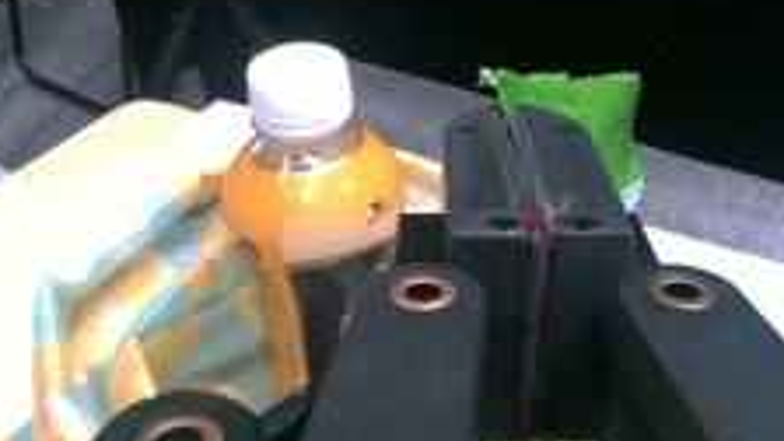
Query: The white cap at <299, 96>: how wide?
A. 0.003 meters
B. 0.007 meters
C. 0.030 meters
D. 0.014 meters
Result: C
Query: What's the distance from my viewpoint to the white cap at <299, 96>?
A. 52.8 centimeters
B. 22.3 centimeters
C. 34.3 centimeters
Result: B
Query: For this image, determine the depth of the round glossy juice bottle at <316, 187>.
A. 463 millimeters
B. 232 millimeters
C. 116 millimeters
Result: B
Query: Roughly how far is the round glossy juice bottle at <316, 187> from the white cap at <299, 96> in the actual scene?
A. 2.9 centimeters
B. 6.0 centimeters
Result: A
